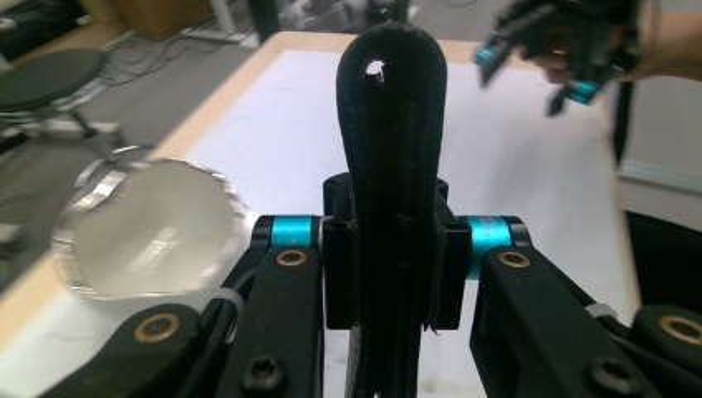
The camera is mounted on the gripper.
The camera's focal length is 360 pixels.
Measured in 3D, the distance from point (x=222, y=209) to point (x=103, y=53) is 1.058 m.
The distance separating point (x=285, y=115) and point (x=399, y=151) is roughly 0.486 m.
The distance from the camera to point (x=103, y=53) is 1.055 m.
In this image, the depth of point (x=222, y=209) is roughly 0.317 m.
Point (x=532, y=128) sits deeper in the scene than point (x=399, y=151), by 0.385 m.
